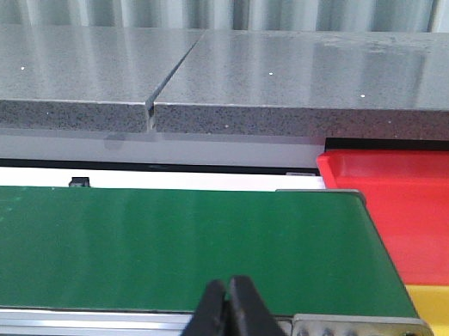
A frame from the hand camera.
Input: As pictured, is the green conveyor belt at x=88, y=248 to the left or the right of the gripper fingers?
Output: left
Input: would the gripper's fingertips end up short of the green conveyor belt at x=88, y=248 after going 40cm forward? (yes/no)
Output: no
